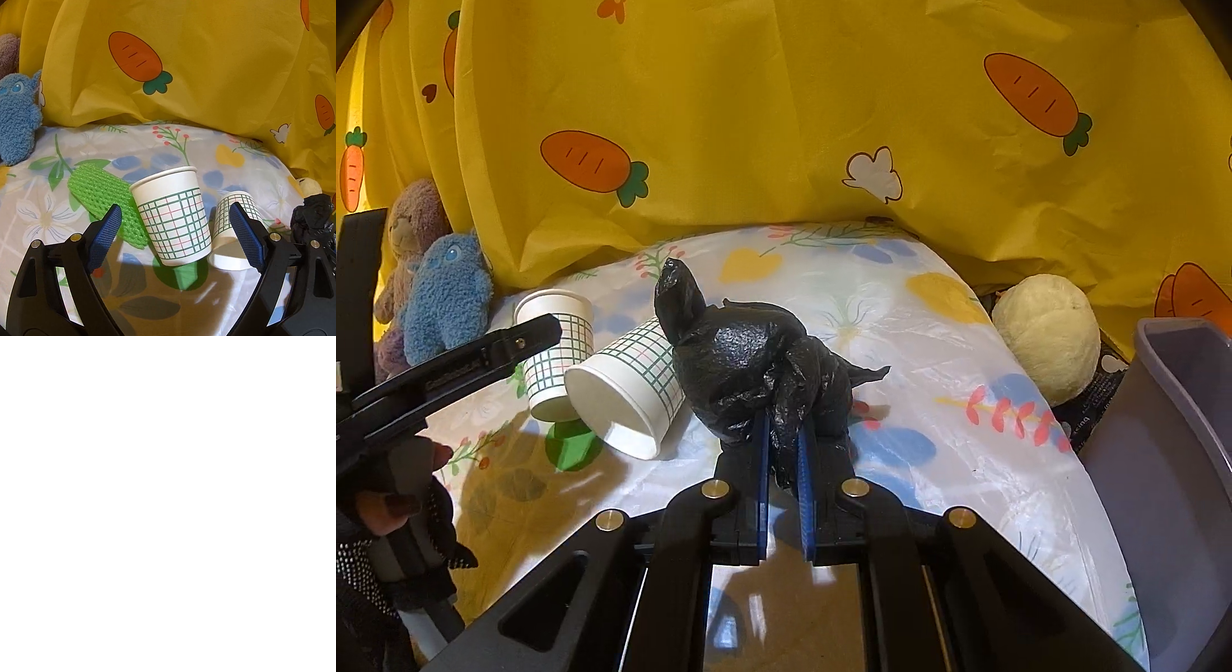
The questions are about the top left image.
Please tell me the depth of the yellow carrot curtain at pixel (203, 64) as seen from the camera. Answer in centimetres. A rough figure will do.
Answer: Looks like 25 cm.
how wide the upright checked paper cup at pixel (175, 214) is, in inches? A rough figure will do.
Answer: Close to 2 in.
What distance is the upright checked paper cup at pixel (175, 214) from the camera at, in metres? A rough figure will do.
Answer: Approximately 0.11 m.
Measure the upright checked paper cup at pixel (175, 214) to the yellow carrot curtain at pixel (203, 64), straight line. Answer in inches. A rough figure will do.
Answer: Roughly 10 in.
